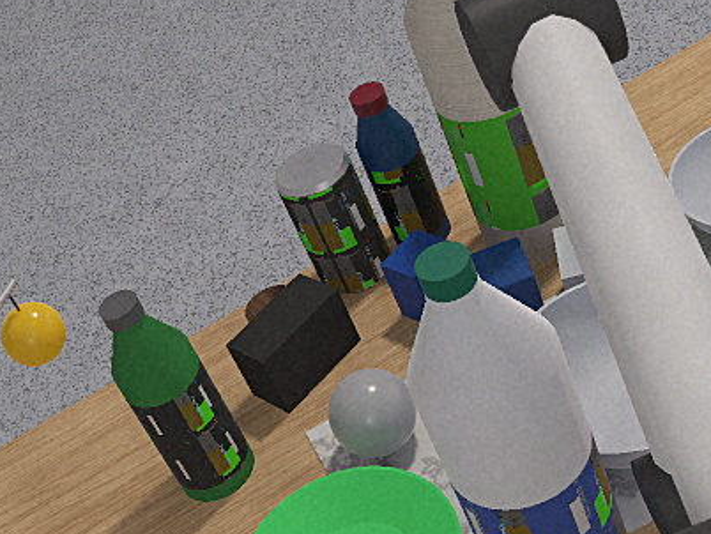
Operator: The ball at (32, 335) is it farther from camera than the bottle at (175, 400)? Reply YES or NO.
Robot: NO.
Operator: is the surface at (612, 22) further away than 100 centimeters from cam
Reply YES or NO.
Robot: NO.
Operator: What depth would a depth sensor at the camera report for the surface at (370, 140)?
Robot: ~119.8 centimeters.
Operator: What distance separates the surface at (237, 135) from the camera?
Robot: ~271.9 centimeters.
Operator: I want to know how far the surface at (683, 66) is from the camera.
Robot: ~133.9 centimeters.
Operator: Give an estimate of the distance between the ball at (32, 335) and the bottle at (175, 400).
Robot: ~21.5 centimeters.
